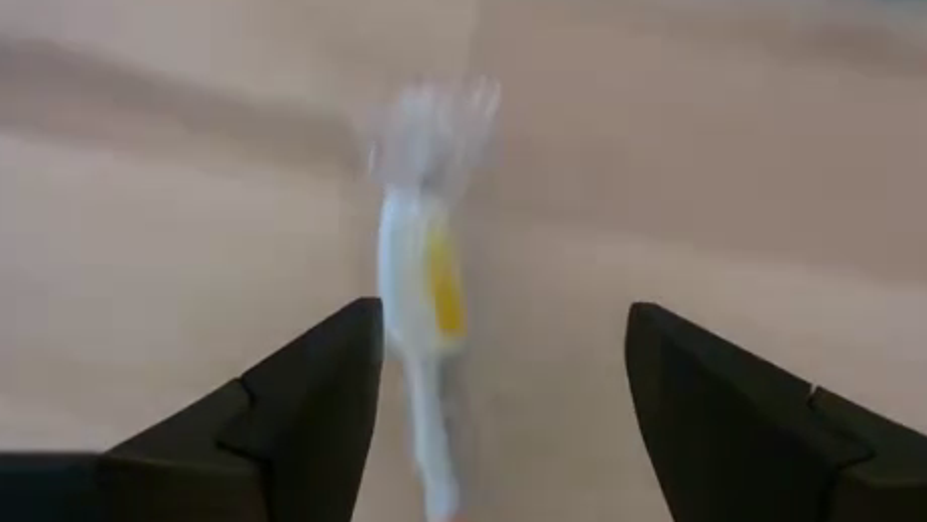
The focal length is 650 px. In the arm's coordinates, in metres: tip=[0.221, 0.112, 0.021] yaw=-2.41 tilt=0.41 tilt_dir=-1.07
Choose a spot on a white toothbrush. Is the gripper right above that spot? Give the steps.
White toothbrush: pixel (434, 281)
Where the gripper would land: (473, 308)
Gap right in the image ≈ -0.008 m
Gap up in the image ≈ 0.006 m
Image right, in the arm's axes = (cos(yaw), sin(yaw)) = (cos(-2.41), sin(-2.41)) = (-0.744, -0.668)
Image up, in the arm's axes = (-sin(yaw), cos(yaw)) = (0.668, -0.744)
Move = gap right × image right + gap up × image up = -0.008 × (-0.744, -0.668) + 0.006 × (0.668, -0.744) = (0.010, 0.001) m
New position = tip + move = (0.221, 0.112) + (0.010, 0.001) = (0.231, 0.113) m
Length of the move = √(0.010² + 0.001²) = 0.010 m
Lined up (within 0.02 m)? 0.010 < 0.02, so yes
